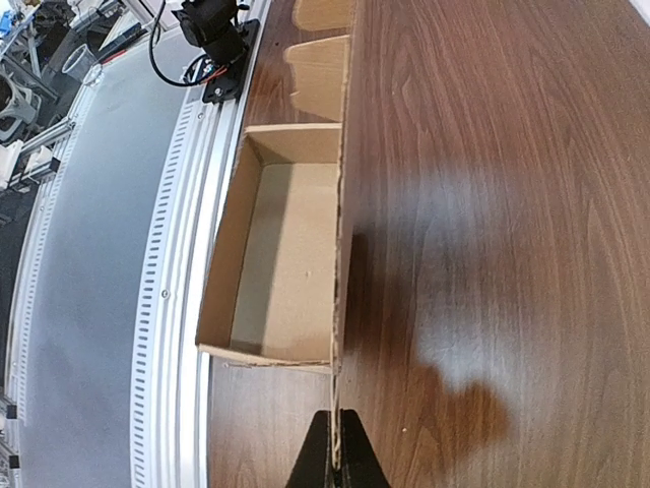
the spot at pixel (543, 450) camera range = 24.0 cm.
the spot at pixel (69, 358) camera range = 42.3 cm.
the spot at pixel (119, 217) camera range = 47.5 cm.
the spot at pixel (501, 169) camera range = 34.4 cm.
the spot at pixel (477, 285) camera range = 31.4 cm.
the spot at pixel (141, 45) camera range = 66.5 cm.
